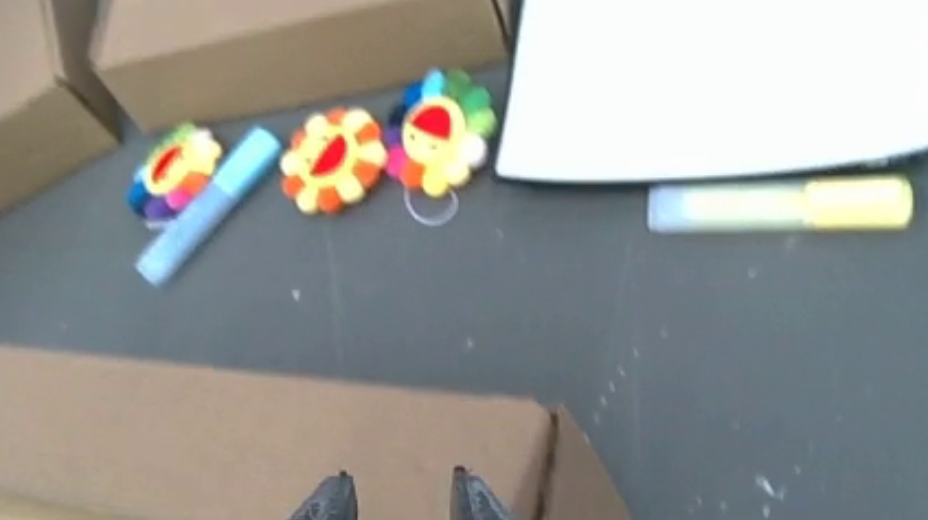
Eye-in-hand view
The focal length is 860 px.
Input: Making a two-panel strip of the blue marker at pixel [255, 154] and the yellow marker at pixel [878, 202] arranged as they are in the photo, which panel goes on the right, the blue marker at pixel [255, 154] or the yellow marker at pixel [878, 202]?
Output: the yellow marker
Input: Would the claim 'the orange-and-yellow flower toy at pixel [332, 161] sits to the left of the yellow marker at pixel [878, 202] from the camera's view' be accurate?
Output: yes
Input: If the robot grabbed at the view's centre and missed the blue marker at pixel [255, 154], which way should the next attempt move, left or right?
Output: left
